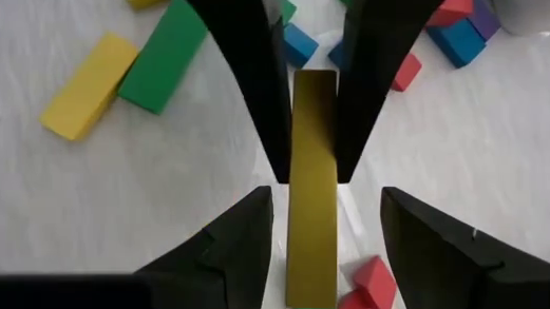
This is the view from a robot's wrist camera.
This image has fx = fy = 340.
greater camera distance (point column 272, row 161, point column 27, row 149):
point column 27, row 149
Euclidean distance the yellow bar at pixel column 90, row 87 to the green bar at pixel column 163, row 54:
5.2 centimetres
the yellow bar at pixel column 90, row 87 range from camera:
23.4 centimetres
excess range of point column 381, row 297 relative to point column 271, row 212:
15.7 centimetres
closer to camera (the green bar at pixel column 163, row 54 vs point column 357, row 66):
point column 357, row 66
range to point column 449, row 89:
30.1 centimetres
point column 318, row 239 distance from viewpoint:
10.4 centimetres
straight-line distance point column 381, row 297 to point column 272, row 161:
19.4 centimetres
